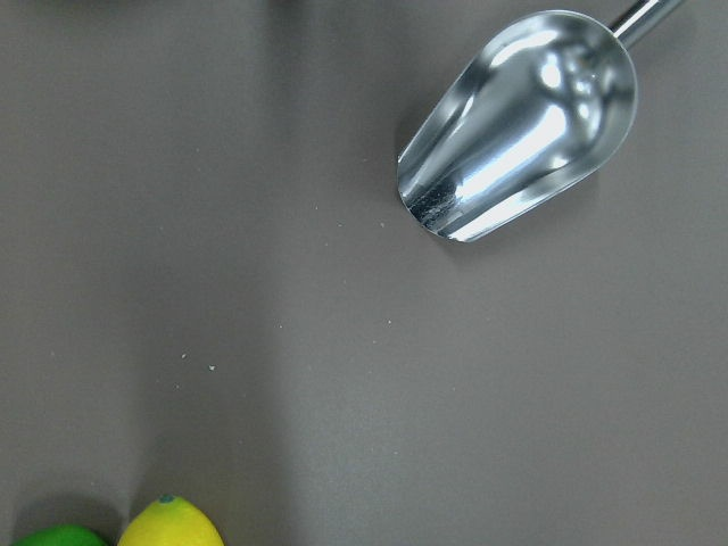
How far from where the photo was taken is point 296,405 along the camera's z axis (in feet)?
1.121

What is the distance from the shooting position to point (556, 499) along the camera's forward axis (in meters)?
0.352

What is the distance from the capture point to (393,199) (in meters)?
0.338

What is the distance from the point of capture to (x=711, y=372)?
352 millimetres

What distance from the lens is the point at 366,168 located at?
0.337 metres

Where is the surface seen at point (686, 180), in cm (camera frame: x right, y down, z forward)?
(21.1, -6.0, 34.6)

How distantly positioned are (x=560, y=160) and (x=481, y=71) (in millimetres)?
72

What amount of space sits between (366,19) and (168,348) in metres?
0.244

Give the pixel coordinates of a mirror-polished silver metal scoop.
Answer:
[519, 126]

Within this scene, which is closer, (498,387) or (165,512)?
(165,512)

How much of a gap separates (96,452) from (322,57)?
0.955 ft

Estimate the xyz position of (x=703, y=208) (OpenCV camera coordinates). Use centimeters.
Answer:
(22.4, -4.1, 34.7)

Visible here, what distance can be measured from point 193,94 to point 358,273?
0.501 feet

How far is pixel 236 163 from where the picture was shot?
33.3 cm

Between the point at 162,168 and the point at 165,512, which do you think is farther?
the point at 162,168

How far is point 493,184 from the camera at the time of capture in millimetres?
320

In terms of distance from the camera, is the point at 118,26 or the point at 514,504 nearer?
the point at 118,26

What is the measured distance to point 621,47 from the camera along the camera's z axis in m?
0.294
